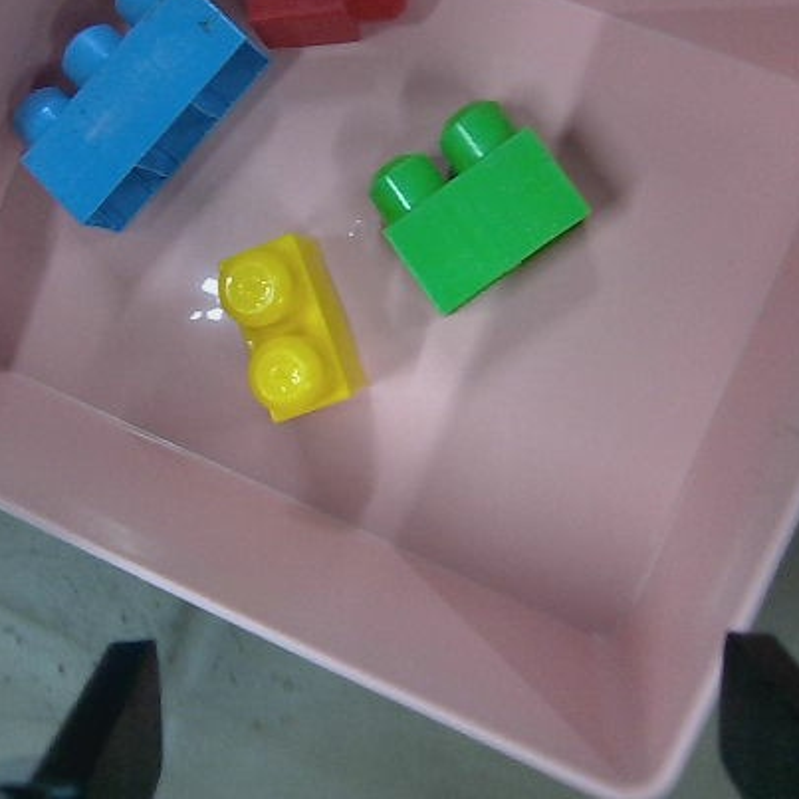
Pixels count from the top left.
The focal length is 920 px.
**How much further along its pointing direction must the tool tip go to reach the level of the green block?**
17.2 cm.

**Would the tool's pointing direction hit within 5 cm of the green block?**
No.

